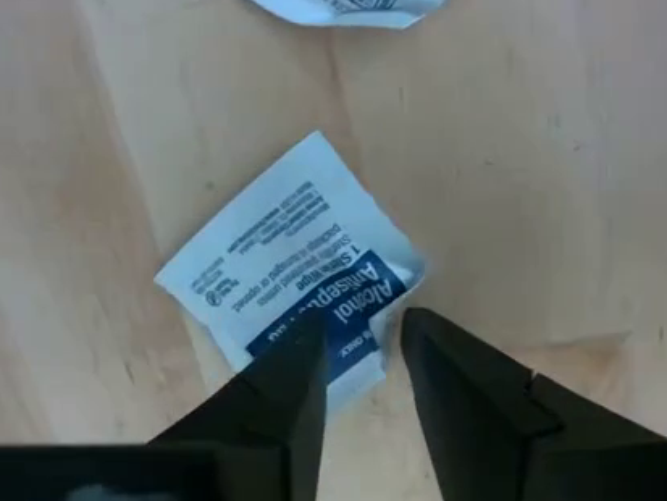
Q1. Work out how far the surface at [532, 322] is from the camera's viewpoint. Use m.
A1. 0.095 meters

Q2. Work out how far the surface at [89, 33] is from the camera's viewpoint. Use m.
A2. 0.090 meters

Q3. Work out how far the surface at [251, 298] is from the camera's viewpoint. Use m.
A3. 0.095 meters

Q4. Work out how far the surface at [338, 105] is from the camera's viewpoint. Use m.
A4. 0.088 meters

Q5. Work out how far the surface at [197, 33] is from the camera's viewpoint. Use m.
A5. 0.087 meters

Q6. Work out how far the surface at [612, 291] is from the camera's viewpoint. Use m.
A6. 0.092 meters

